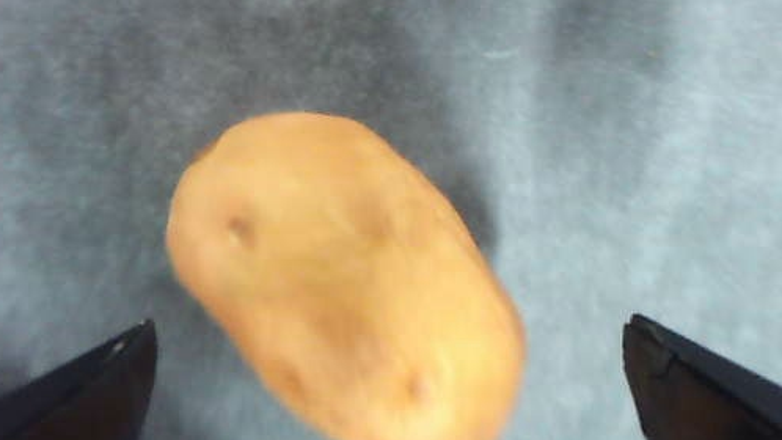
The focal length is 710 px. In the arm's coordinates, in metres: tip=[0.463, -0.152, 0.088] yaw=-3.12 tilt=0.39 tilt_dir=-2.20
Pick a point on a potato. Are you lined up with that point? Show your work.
Potato: at (346, 278)
Going straight down, the gripper lands at: (373, 323)
Offset right in the image: about -0.006 m
Offset up in the image: about 0.009 m
Image right, in the arm's axes = (cos(yaw), sin(yaw)) = (cos(-3.12), sin(-3.12)) = (-1.000, -0.022)
Image up, in the arm's axes = (-sin(yaw), cos(yaw)) = (0.022, -1.000)
Move = offset right * image right + offset up * image up = -0.006 * (-1.000, -0.022) + 0.009 * (0.022, -1.000) = (0.006, -0.009) m
Target = tip + move = (0.463, -0.152) + (0.006, -0.009) = (0.469, -0.161) m
Distance to move = sqrt(0.006^2 + (-0.009)^2) = 0.011 m
Lined up (within 0.02 m)? 0.011 < 0.02, so yes
